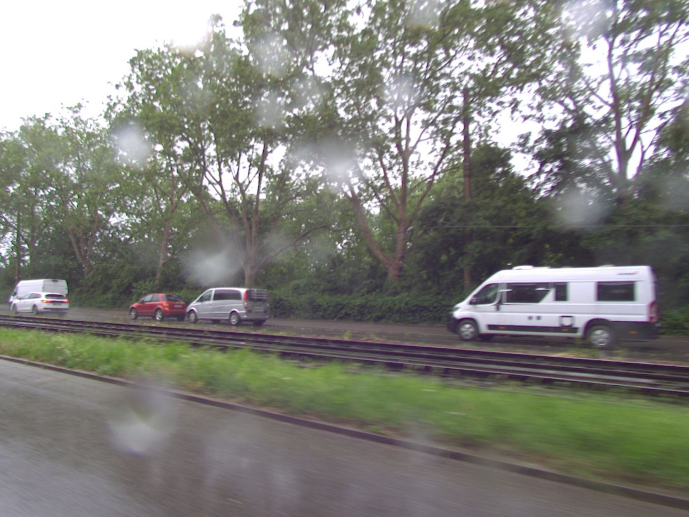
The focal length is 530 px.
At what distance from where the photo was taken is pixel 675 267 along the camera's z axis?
77.4 feet

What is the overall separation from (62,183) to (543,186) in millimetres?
37500

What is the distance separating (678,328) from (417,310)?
10.5 metres

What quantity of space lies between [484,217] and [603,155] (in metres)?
5.84

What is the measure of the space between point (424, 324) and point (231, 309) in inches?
376

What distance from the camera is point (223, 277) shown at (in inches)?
1421

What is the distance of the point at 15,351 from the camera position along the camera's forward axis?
10647 mm

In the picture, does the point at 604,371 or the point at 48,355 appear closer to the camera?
the point at 604,371

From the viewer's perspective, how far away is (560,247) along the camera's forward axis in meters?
23.6

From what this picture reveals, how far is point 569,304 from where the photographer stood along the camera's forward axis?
16919 mm

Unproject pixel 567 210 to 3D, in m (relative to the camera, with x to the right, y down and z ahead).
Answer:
(10.00, -2.06, 24.90)

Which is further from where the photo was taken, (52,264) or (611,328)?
(52,264)

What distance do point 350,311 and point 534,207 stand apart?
10694 millimetres

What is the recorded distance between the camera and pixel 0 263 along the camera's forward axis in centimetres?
6231

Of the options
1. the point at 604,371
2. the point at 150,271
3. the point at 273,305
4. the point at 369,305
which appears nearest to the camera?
the point at 604,371

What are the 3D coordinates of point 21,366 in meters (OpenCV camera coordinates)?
(-6.29, 2.05, 9.74)

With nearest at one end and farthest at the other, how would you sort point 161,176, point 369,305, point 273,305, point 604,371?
1. point 604,371
2. point 369,305
3. point 273,305
4. point 161,176

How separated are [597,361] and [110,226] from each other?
4565 cm

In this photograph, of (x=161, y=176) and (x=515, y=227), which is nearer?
(x=515, y=227)

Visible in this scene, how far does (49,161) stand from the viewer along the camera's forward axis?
1596 inches

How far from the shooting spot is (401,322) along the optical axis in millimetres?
27105

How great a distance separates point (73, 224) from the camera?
42464mm

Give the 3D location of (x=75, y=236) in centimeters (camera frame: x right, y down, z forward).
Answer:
(-2709, -217, 5121)
